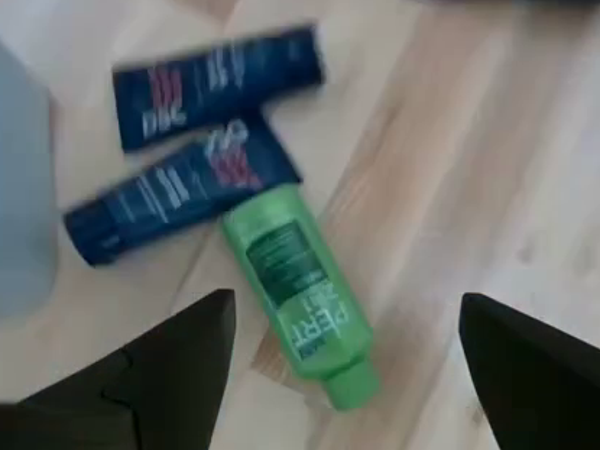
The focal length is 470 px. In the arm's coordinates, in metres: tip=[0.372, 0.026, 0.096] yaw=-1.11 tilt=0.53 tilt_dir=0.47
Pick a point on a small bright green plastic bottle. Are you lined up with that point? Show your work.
Small bright green plastic bottle: pixel (301, 297)
Going straight down, the gripper lands at: (331, 310)
Offset right in the image ≈ -0.012 m
Offset up in the image ≈ 0.005 m
Image right, in the arm's axes = (cos(yaw), sin(yaw)) = (cos(-1.11), sin(-1.11)) = (0.445, -0.896)
Image up, in the arm's axes = (-sin(yaw), cos(yaw)) = (0.896, 0.445)
Move = offset right × image right + offset up × image up = -0.012 × (0.445, -0.896) + 0.005 × (0.896, 0.445) = (-0.001, 0.013) m
Target = tip + move = (0.372, 0.026) + (-0.001, 0.013) = (0.371, 0.039) m
Length of the move = √((-0.001)² + 0.013²) = 0.013 m
Lined up (within 0.02 m)? 0.013 < 0.02, so yes
